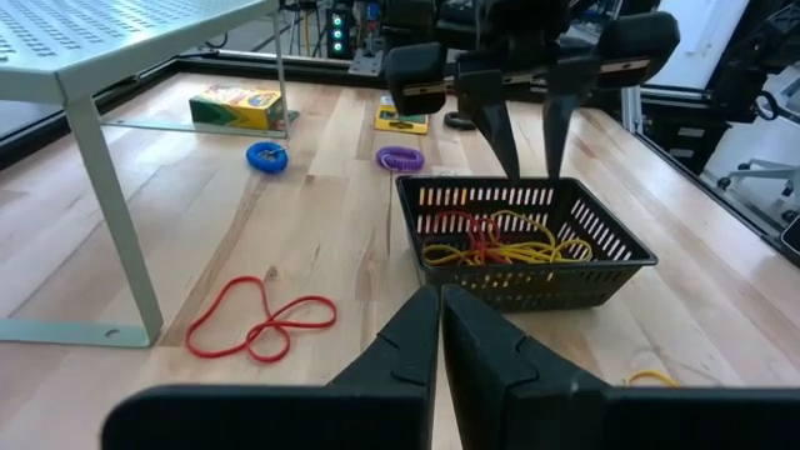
The off-center distance of the purple coil from the gripper centerline is 2 centimeters left.
The off-center distance of the black slotted basket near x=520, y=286 from the gripper centerline is 6 centimeters right.
In the pointing direction, the distance still to close between the jaws and the black slotted basket is 13 centimeters.
